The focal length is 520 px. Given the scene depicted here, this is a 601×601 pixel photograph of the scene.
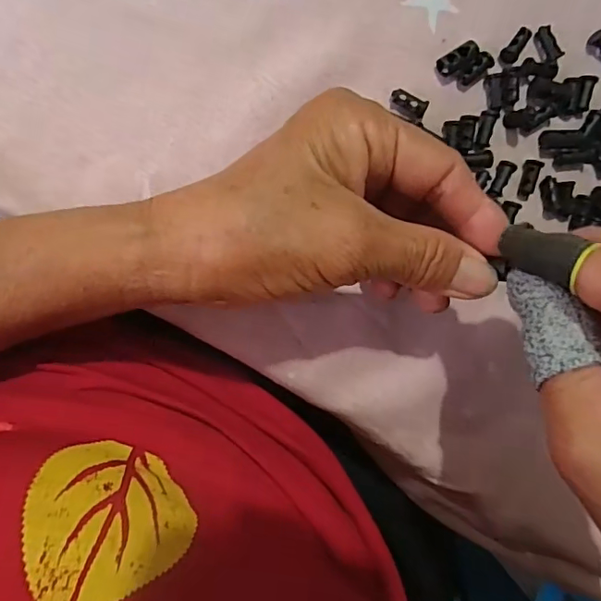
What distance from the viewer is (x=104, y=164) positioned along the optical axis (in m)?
0.214

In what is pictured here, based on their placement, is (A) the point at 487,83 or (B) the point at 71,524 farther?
(A) the point at 487,83

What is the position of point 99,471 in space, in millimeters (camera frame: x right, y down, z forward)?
(-64, 53, 167)

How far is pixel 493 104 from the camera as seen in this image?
0.238 metres

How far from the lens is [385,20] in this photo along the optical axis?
0.227 m

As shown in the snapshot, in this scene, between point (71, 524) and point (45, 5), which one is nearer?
point (71, 524)

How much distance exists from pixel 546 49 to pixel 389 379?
0.566 ft

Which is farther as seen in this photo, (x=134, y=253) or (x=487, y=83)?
(x=487, y=83)

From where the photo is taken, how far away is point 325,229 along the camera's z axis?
16.4 cm

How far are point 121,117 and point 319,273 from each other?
11.5cm

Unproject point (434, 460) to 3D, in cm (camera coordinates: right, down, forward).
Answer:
(6.4, 7.6, 25.6)

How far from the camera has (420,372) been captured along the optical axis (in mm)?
250

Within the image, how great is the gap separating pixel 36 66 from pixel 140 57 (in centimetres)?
4.1

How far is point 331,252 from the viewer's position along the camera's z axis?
0.164 m

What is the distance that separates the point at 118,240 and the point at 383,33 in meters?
0.152

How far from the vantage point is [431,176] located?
184 mm

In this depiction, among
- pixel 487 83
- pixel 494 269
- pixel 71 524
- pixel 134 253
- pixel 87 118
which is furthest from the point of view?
pixel 487 83

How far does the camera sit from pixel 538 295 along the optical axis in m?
0.176

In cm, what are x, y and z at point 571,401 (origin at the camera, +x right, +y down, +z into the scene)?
(8.3, 3.1, 16.3)

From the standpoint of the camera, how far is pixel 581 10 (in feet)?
0.793

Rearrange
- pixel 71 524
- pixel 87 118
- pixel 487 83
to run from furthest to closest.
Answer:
pixel 487 83 > pixel 87 118 > pixel 71 524

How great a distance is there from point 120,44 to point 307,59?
0.259ft

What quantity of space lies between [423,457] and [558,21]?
21.7cm
